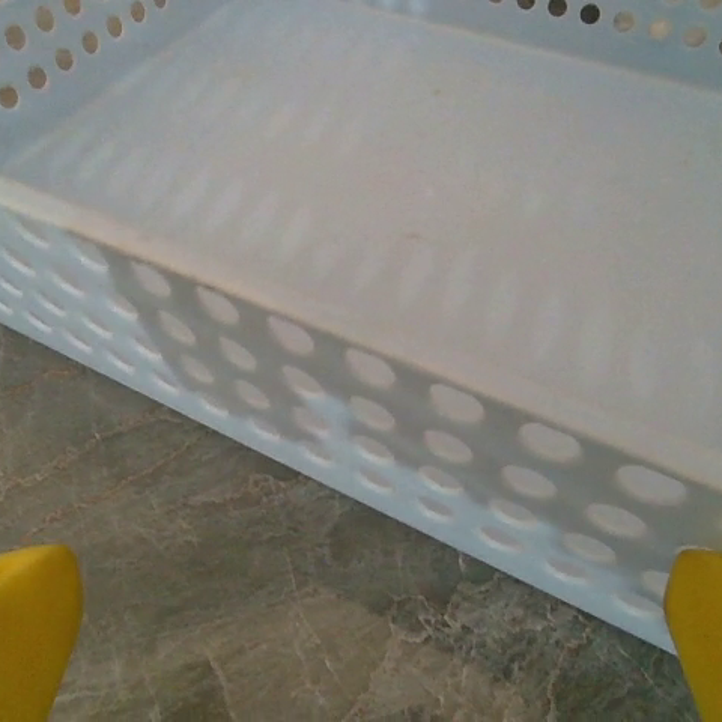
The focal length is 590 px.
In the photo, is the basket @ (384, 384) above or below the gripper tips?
Above.
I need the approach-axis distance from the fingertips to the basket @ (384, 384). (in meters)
0.014 meters.
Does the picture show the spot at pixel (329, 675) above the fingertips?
No.
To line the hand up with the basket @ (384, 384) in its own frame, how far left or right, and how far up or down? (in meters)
Right: 0.001 meters, up: 0.028 meters.
